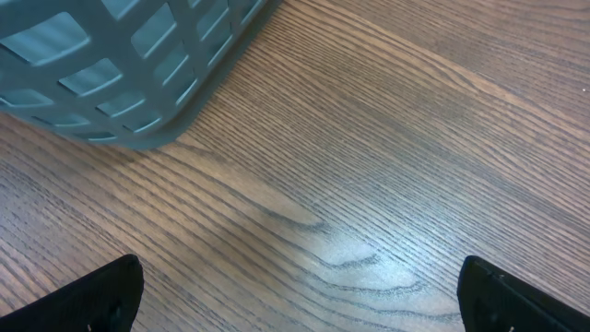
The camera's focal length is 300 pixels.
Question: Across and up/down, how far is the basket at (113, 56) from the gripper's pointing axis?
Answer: The alignment correction needed for the basket at (113, 56) in gripper coordinates is 6.6 cm left and 6.1 cm up.

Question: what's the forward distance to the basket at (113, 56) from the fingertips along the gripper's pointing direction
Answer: The approach depth from the fingertips to the basket at (113, 56) is about 4.5 cm.

